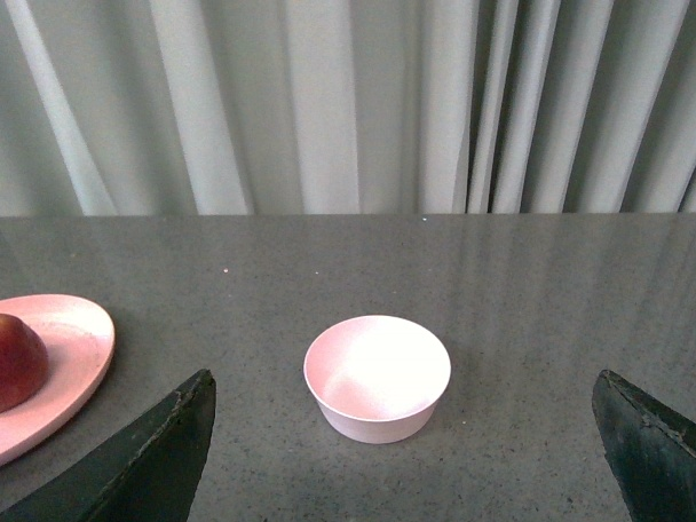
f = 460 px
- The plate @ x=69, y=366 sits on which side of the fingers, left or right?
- left
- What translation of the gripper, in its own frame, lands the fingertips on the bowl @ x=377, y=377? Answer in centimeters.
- 0.1 centimeters to the right, then 22.0 centimeters down, then 24.6 centimeters forward
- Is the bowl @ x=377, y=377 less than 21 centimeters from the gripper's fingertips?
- no
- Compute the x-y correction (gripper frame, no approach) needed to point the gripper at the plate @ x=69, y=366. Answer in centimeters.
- 28.9 centimeters to the left, then 21.4 centimeters down
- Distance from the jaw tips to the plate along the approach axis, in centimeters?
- 25.0 centimeters
